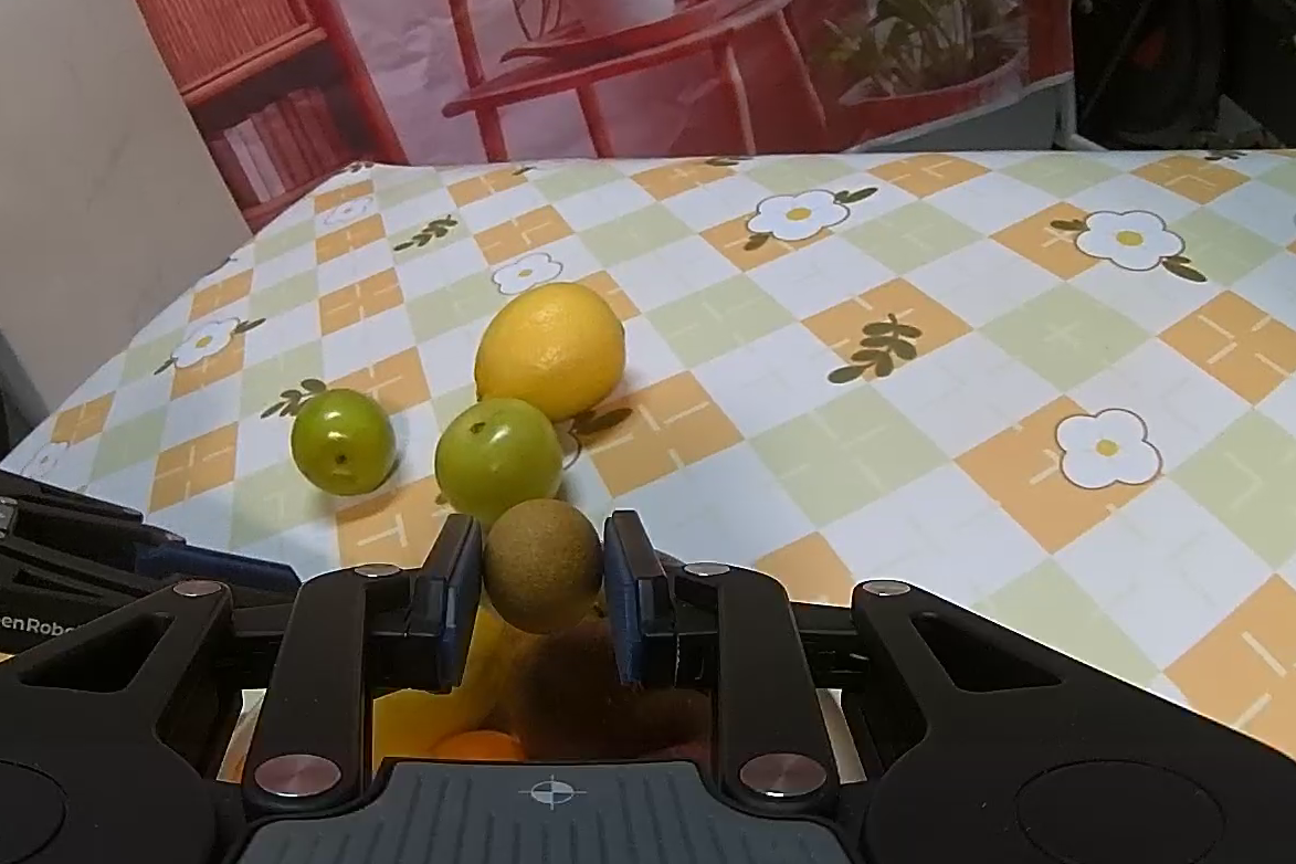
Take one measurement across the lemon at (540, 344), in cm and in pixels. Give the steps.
True size: about 5.7 cm
Endpoints: (487, 328), (622, 370)
Apparent size = sqrt((622 - 487)^2 + (370 - 328)^2) = 141 px
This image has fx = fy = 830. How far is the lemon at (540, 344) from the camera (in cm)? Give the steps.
Depth = focal length * true size / apparent size = 830 * 5.7 / 141 = 33.6 cm
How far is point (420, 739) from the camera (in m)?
0.202
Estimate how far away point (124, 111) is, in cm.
111.8
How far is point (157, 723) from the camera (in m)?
0.060
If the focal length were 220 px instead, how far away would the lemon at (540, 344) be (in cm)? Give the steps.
Depth = focal length * true size / apparent size = 220 * 5.7 / 141 = 8.9 cm
